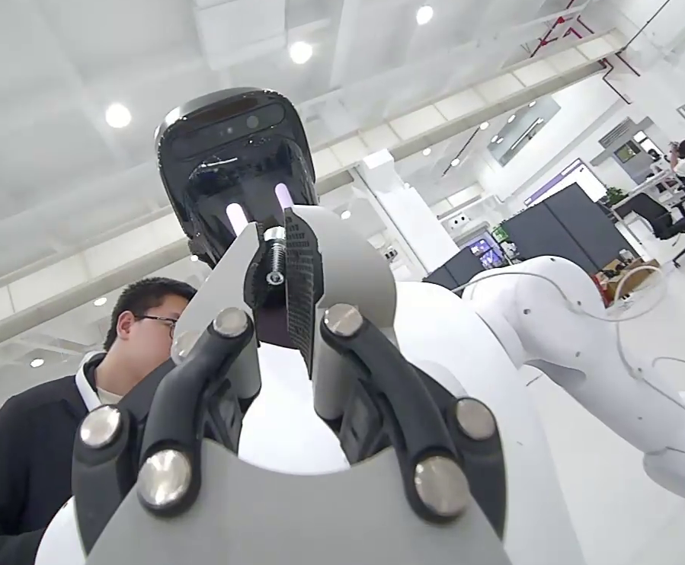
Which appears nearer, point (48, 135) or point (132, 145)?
point (48, 135)

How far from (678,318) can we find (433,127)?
4.339 meters

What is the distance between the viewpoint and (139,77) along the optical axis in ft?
10.927

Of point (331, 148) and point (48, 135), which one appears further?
point (331, 148)

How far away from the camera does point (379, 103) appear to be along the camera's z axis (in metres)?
5.557

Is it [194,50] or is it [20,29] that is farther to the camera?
[194,50]

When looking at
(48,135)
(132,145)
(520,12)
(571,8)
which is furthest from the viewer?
(571,8)

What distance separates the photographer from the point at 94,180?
4083 mm

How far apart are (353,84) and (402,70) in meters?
0.828

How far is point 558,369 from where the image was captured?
44.3 centimetres

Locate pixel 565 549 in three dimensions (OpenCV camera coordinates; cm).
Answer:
(16.7, 20.1, 29.9)

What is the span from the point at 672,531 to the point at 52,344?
21.867 feet

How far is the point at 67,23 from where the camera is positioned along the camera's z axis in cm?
261.5

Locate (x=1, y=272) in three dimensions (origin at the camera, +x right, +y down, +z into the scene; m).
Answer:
(-4.680, -0.092, 4.473)

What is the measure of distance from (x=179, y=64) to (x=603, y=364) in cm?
433.9

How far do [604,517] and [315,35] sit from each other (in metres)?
4.733

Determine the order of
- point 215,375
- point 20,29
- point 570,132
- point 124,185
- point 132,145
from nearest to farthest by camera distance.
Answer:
point 215,375, point 20,29, point 132,145, point 124,185, point 570,132

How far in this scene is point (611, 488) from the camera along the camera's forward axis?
1590 mm

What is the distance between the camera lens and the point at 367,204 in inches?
253.67

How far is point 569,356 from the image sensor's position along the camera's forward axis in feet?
1.344

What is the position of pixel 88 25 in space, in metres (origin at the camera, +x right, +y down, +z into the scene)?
(-2.264, -2.261, 2.710)

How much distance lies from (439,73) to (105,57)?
4.760 m

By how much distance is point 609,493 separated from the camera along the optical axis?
1.579 meters
